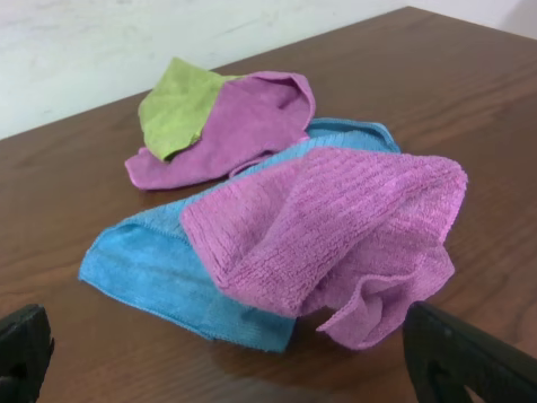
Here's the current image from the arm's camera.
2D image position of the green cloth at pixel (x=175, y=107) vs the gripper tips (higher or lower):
Higher
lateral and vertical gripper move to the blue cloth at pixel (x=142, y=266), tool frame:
Left: 6.7 cm; down: 10.8 cm
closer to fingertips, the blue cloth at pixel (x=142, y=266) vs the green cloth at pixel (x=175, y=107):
The blue cloth
